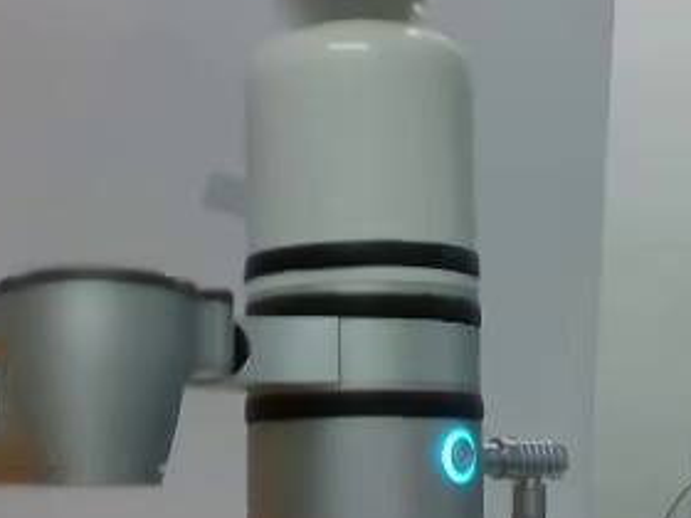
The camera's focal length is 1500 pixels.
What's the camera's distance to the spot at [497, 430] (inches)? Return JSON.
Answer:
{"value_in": 32.3}
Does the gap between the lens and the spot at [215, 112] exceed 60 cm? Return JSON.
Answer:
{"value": true}
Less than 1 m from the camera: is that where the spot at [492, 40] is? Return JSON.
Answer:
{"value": true}
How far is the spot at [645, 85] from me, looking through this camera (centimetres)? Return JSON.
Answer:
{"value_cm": 253.9}
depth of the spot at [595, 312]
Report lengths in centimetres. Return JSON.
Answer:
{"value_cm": 81.3}
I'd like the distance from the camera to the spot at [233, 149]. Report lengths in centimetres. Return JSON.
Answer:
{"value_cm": 84.7}
